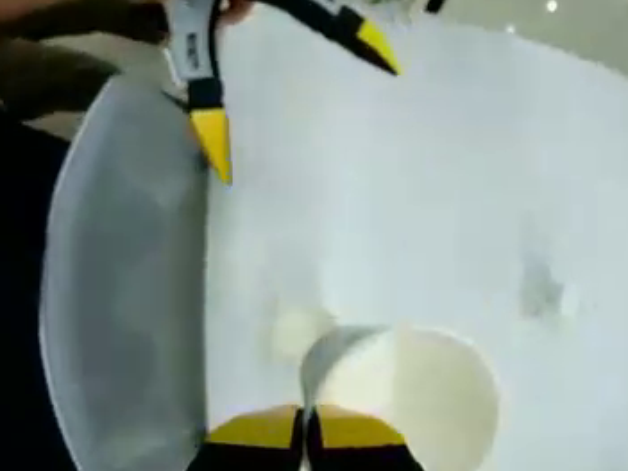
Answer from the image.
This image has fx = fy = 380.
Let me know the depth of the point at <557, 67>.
about 0.582 m
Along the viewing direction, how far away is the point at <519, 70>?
about 0.560 m
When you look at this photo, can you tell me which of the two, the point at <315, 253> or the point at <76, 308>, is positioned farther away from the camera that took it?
the point at <315, 253>
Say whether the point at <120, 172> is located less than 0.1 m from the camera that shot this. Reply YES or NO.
NO
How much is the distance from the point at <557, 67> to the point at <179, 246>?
about 0.742 m
